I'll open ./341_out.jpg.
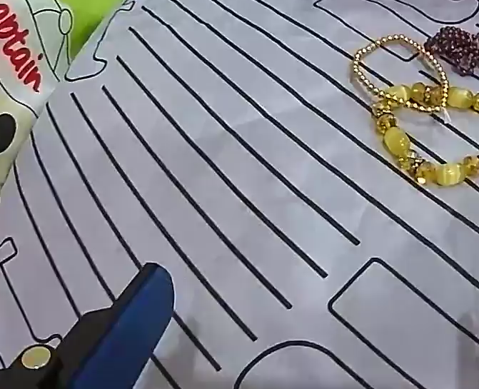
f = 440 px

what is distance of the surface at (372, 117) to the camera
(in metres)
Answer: Around 0.201m.
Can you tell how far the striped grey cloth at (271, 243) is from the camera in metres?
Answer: 0.182m, roughly.
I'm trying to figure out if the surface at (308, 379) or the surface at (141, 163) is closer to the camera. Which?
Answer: the surface at (308, 379)
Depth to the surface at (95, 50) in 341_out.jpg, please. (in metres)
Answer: It's 0.281m away.
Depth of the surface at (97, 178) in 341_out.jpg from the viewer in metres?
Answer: Around 0.221m.
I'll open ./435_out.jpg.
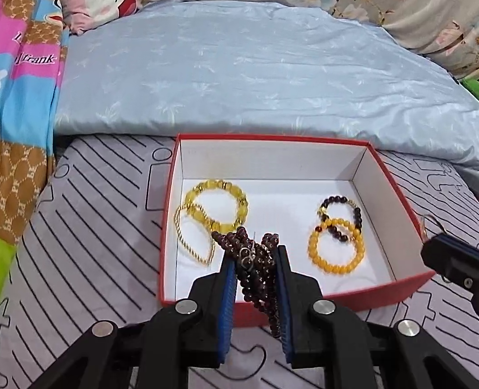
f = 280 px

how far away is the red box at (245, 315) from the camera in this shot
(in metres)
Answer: Estimated at 0.189m.
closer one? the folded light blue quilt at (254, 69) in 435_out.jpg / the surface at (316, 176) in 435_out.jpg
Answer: It looks like the surface at (316, 176) in 435_out.jpg is nearer.
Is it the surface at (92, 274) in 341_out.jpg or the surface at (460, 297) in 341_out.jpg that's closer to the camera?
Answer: The surface at (460, 297) in 341_out.jpg is the nearer one.
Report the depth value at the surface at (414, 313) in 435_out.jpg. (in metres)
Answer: 0.226m, roughly.
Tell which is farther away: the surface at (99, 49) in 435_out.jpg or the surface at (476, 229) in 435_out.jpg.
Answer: That would be the surface at (99, 49) in 435_out.jpg.
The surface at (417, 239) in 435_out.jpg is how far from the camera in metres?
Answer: The surface at (417, 239) in 435_out.jpg sits about 0.224m away.
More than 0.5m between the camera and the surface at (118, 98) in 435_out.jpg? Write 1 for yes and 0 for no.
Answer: 0
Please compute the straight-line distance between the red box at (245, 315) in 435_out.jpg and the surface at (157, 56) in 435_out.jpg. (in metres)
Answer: Approximately 0.502m.
